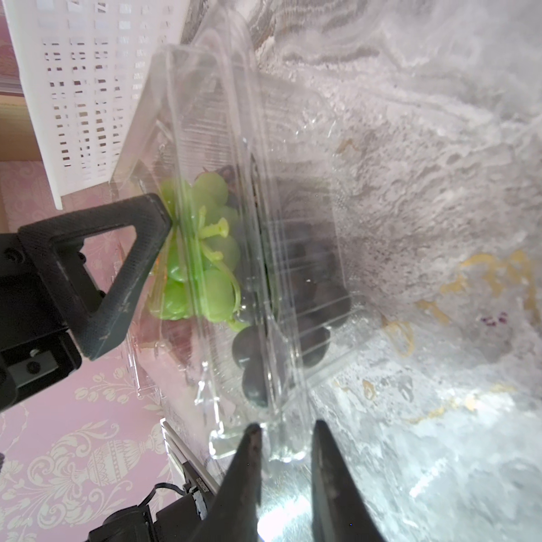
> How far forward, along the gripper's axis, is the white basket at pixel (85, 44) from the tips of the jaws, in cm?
About 16.4 cm
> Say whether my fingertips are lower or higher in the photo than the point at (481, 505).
Higher
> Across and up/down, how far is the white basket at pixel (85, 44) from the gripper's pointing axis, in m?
0.126 m to the left, then 0.119 m up
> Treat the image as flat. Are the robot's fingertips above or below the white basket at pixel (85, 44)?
Below
